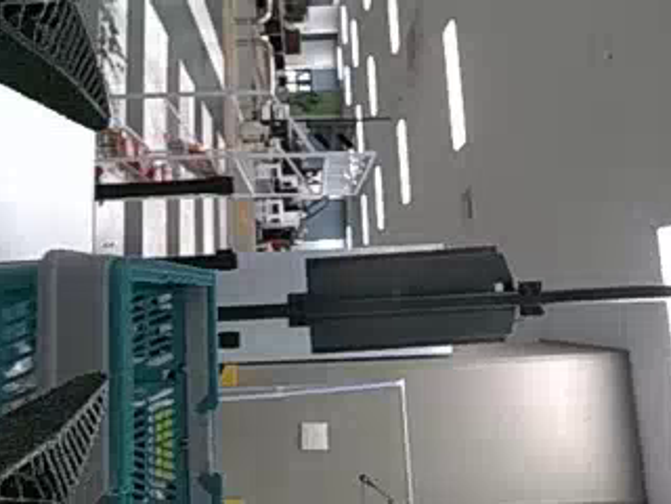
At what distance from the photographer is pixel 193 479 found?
0.562m

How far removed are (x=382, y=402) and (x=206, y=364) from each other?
6.024ft

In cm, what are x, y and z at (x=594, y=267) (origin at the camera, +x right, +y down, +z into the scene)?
(143.1, 8.7, 265.3)

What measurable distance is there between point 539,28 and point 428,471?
2.993 meters

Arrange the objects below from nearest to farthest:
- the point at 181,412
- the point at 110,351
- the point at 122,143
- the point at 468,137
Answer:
1. the point at 110,351
2. the point at 181,412
3. the point at 122,143
4. the point at 468,137

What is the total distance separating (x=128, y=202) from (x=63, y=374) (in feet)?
9.908

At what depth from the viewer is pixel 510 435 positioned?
2274mm

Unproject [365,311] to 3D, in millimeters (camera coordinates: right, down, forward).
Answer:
(98, 200, 1543)

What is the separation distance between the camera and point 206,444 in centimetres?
56.9

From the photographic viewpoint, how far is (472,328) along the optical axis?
1649 millimetres

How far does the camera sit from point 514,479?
88.64 inches

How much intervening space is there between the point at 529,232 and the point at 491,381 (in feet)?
4.525

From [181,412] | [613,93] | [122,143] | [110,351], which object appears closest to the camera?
[110,351]

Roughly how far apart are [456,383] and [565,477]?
0.668m

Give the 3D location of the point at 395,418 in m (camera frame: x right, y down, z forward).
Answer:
(0.287, 0.818, 2.263)

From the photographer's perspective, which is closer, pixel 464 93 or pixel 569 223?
pixel 569 223

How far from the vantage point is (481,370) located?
2299mm

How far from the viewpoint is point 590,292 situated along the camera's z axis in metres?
1.579

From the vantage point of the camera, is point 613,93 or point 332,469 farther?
point 613,93

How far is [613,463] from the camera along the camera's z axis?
2.287 meters

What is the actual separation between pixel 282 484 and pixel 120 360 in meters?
2.185

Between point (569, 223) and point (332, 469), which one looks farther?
point (569, 223)

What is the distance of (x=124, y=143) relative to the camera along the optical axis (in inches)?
71.12
